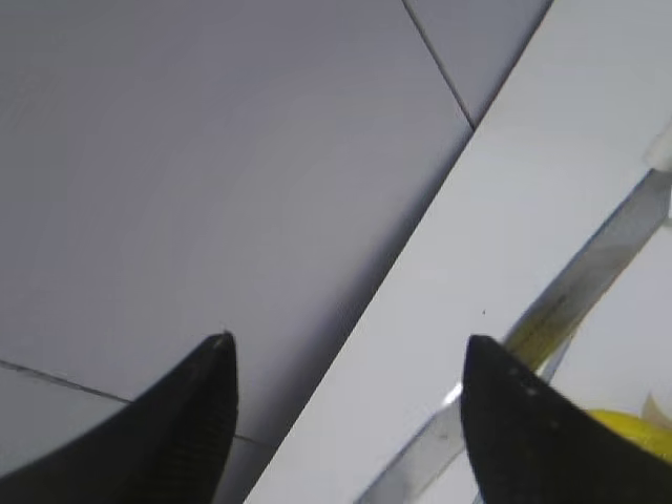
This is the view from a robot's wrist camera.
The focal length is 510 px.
nearer the camera, the surface at (383, 293) or the surface at (139, 187): surface at (139, 187)
camera range to the surface at (146, 196) (cm): 36.6
distance camera to the surface at (74, 180) (cm): 33.2
the surface at (503, 71) depth (cm): 55.5
the surface at (42, 182) depth (from camera) (cm): 32.1
the surface at (159, 49) depth from viewpoint (cm): 33.6
estimated 3D distance, the surface at (159, 49) to the surface at (74, 180) (cm): 10.0
